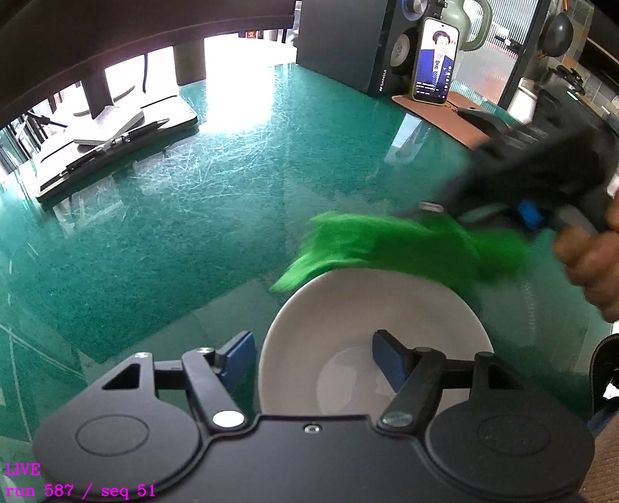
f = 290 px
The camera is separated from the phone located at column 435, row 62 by 34.8 cm.
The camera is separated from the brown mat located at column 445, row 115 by 38.5 cm.
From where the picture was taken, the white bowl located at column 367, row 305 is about 15.1 cm away.
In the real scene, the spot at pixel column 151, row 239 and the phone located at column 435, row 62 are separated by 46.9 cm, point to point.
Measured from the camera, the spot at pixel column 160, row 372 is 8.2 cm away.
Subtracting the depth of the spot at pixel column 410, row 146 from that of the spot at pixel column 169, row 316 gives -14.4 cm.
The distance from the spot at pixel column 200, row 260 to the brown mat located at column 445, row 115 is 42.5 cm.
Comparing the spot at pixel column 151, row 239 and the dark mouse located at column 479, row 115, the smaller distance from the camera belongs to the spot at pixel column 151, row 239.
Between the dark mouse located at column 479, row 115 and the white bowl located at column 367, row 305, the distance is 43.0 cm.
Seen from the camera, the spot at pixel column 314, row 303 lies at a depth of 14.0 cm.
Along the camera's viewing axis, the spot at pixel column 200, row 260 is 18.6 cm out.
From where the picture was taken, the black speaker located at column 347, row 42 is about 34.4 cm away.
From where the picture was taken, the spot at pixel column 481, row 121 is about 37.4 cm away.
